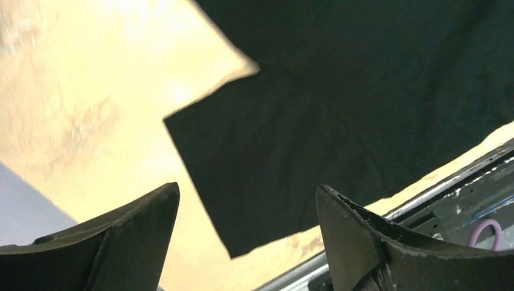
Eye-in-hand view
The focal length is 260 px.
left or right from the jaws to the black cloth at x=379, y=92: Right.
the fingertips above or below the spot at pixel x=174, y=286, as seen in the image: Above.
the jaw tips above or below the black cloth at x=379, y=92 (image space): Below.
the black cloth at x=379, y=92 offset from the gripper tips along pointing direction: 0.14 metres.
